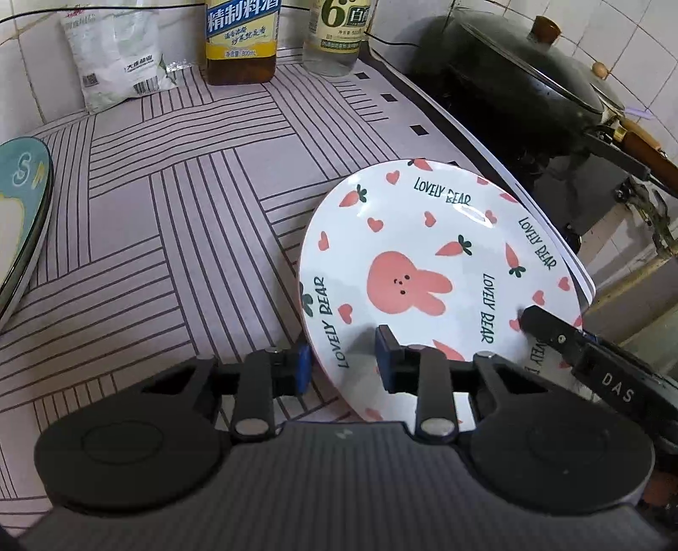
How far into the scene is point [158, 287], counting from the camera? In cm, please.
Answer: 16.8 cm from the camera.
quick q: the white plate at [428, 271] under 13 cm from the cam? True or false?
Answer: false
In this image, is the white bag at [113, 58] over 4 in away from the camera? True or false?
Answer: true
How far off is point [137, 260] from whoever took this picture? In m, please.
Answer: Looks like 0.173 m.
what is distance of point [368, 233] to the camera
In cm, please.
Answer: Close to 19.9 cm.
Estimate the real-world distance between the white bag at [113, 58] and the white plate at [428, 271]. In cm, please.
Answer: 33.3 cm
